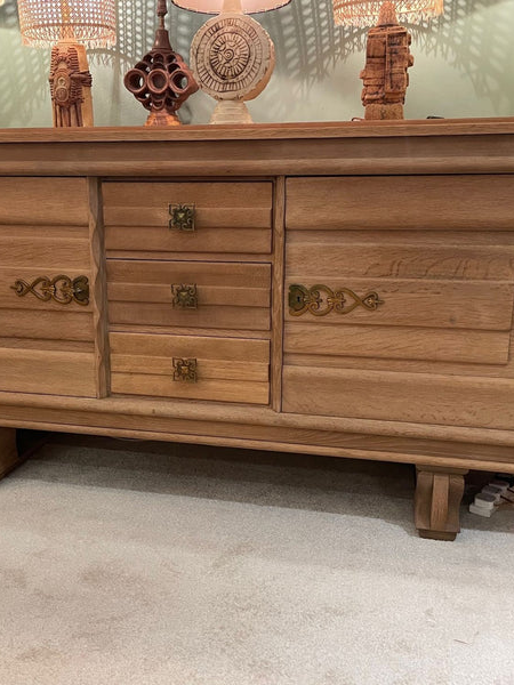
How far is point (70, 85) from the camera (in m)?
1.575
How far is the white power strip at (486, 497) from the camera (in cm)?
141.4
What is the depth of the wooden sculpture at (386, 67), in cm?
137.8
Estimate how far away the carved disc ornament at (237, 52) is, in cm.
143.5
